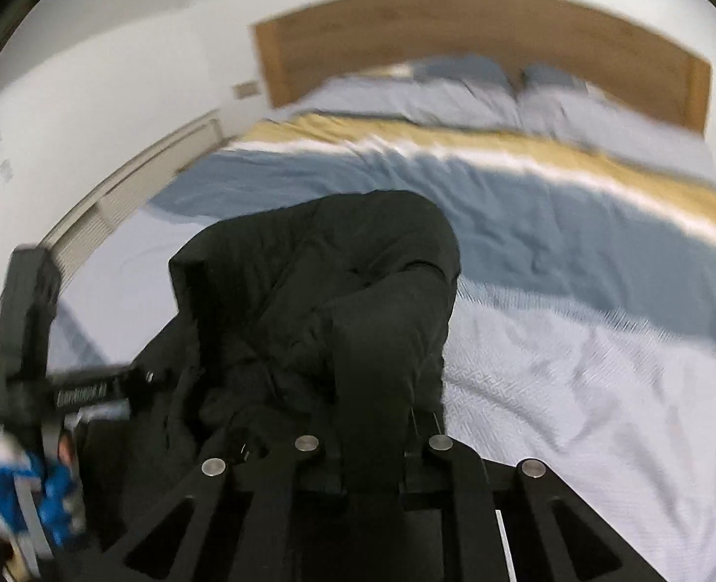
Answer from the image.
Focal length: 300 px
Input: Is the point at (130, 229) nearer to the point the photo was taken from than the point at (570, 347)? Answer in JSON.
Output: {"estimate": false}
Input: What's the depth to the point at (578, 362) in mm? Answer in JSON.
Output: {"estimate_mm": 224}
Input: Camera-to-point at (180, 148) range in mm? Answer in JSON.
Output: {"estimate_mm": 1291}
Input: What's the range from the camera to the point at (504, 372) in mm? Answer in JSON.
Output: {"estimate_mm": 242}
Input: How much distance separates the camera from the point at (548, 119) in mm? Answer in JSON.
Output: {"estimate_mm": 567}
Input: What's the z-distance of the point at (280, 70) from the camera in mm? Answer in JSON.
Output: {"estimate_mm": 1051}
